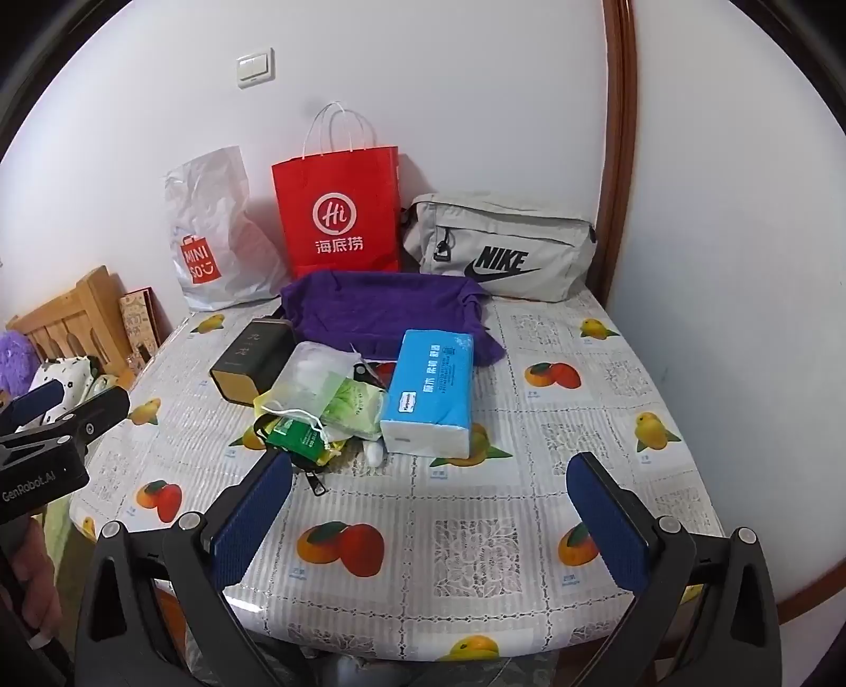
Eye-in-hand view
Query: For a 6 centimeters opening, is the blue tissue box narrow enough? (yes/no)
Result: No.
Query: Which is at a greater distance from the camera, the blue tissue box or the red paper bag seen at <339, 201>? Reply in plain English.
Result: The red paper bag, it's more distant.
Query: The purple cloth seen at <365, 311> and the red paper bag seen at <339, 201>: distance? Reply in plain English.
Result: That's roughly 21.9 centimeters.
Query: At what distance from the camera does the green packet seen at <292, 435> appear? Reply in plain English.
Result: Maybe 30.0 centimeters.
